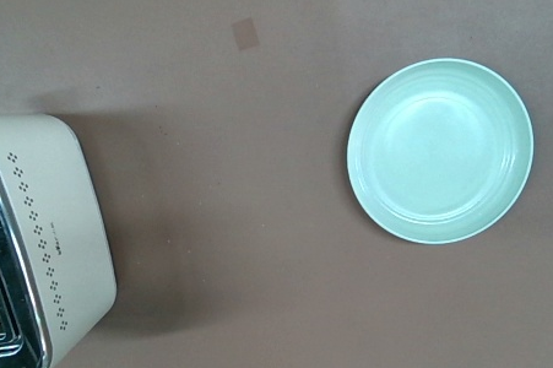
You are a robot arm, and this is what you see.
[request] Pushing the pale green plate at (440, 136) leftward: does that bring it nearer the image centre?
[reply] yes
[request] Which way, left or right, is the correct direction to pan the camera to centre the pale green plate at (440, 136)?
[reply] right
